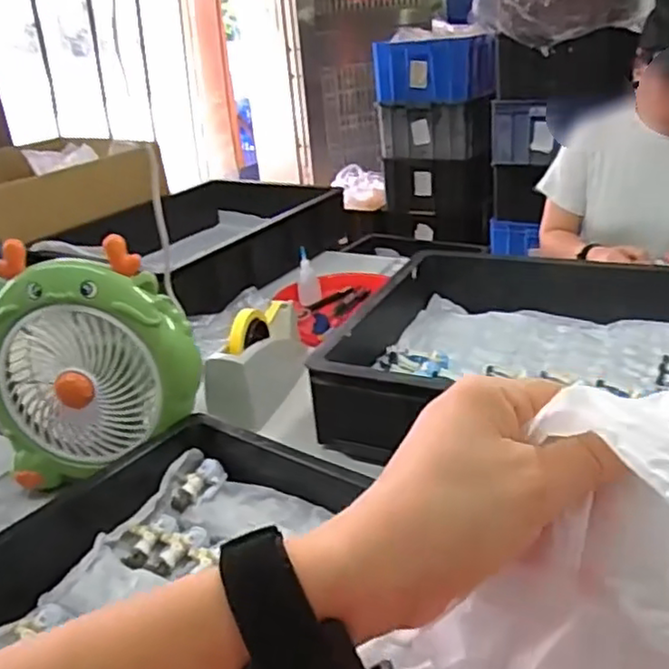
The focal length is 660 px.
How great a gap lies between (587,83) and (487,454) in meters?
2.30

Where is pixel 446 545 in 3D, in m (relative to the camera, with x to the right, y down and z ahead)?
(0.032, 0.061, 0.191)

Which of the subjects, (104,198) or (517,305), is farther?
(104,198)

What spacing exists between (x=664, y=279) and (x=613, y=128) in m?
0.41

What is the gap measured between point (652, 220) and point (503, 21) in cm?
120.4

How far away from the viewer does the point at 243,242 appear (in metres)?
1.21

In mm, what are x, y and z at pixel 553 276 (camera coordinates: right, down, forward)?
(336, -88, 1010)

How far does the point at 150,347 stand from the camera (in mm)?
678

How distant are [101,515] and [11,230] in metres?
0.89

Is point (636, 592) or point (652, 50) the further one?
point (652, 50)

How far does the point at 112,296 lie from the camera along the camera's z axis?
67.0cm

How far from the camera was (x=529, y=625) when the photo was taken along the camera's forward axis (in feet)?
0.75

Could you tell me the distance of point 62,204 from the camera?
4.647ft

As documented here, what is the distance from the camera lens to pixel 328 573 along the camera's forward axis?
0.18m

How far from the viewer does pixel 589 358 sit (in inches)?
33.68

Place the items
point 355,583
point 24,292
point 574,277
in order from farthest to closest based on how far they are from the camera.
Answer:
point 574,277, point 24,292, point 355,583

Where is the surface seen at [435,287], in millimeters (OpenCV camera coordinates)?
(160, -74, 1043)

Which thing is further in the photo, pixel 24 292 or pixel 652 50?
pixel 652 50

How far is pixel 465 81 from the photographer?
2.39 meters

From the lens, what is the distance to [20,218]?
4.356 ft

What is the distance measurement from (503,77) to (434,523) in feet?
7.77

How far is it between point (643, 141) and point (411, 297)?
55.7 cm

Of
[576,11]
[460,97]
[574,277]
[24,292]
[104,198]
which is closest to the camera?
[24,292]
